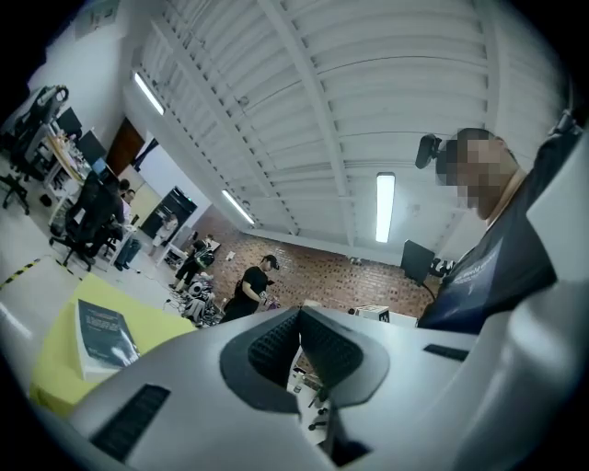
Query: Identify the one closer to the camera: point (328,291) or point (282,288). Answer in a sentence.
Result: The nearer one is point (328,291).
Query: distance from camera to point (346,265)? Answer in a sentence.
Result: The depth is 2.63 m.
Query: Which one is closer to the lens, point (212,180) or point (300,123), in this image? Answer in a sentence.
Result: Point (300,123) is the nearer one.
